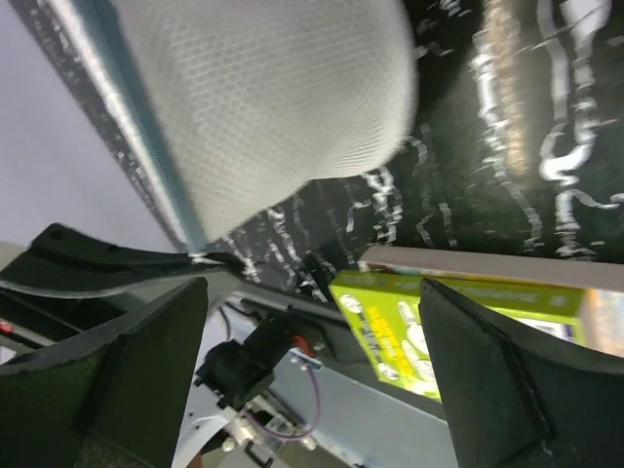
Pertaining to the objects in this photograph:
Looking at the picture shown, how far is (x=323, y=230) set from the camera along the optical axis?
392 millimetres

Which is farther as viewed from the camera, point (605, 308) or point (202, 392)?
point (202, 392)

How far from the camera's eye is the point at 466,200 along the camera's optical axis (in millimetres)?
261

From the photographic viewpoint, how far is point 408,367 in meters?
0.35

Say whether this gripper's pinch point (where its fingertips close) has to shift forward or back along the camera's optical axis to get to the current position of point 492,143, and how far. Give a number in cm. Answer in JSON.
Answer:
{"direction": "forward", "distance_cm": 7.6}

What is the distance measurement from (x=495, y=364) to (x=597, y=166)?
167 millimetres

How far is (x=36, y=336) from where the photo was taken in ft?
0.64

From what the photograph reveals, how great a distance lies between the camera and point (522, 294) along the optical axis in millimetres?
235

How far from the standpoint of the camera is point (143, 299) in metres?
0.20

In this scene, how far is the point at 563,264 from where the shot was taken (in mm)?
238

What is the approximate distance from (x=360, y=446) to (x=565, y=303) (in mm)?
667

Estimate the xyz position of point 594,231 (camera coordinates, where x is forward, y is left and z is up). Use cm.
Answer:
(21.9, -16.1, 0.4)

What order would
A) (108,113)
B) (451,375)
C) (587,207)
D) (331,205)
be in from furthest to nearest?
(108,113) → (331,205) → (587,207) → (451,375)

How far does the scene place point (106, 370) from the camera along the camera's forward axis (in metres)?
0.08

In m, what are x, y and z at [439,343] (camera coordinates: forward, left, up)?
(0.127, -0.041, -0.035)

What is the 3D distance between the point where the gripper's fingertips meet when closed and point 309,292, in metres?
0.35

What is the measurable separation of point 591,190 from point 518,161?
40 millimetres

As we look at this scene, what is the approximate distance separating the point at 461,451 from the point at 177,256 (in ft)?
0.56

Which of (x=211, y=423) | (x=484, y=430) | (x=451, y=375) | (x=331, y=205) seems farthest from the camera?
(x=211, y=423)

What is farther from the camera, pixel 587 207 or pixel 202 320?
pixel 587 207

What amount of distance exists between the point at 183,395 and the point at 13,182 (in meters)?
0.65

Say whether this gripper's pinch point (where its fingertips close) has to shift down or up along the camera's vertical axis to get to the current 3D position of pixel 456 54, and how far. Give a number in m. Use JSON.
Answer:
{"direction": "up", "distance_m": 0.120}

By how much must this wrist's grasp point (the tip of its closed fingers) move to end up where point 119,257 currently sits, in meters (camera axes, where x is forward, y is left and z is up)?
(0.068, 0.111, 0.008)

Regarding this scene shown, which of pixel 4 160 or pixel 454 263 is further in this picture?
pixel 4 160

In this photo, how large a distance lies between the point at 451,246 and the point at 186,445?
0.41m

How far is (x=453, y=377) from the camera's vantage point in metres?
0.11

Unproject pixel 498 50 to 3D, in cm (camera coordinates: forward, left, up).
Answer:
(19.4, -9.4, 9.6)
